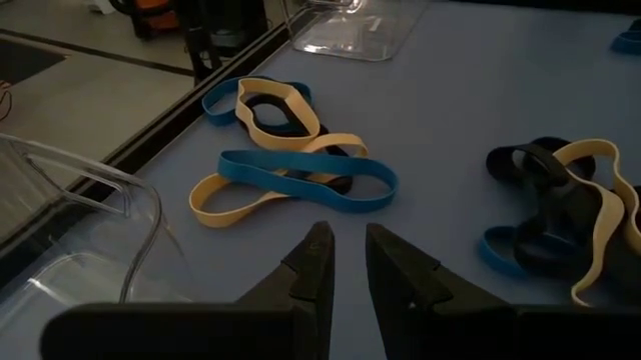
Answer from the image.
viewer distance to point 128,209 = 27 cm
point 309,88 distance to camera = 38 cm
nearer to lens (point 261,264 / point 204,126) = point 261,264
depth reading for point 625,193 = 21 cm
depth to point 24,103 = 205 cm
